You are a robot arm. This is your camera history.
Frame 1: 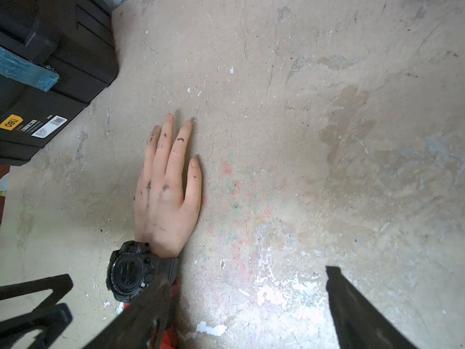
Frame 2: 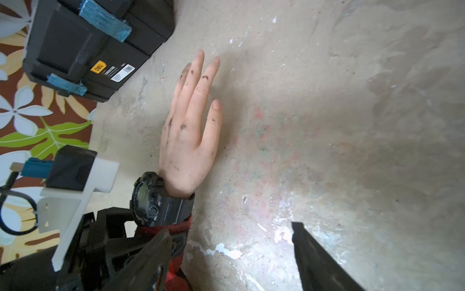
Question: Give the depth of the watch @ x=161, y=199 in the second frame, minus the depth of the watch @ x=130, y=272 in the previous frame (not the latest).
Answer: -1.1 inches

